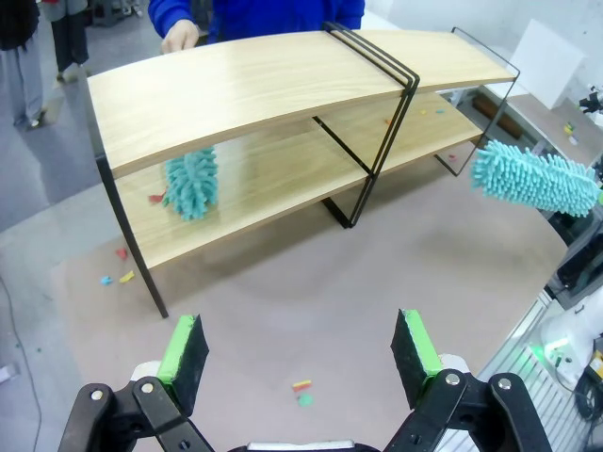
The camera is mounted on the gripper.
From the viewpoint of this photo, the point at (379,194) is 79.2 centimeters away.
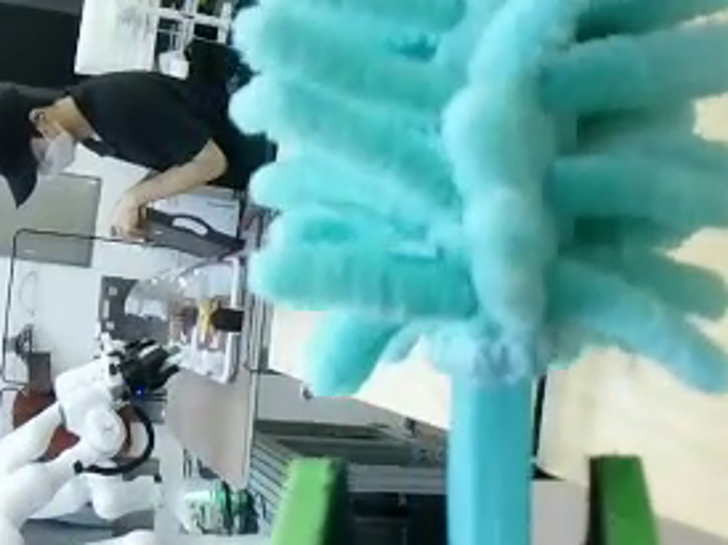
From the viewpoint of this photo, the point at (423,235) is 11.9 centimeters away.
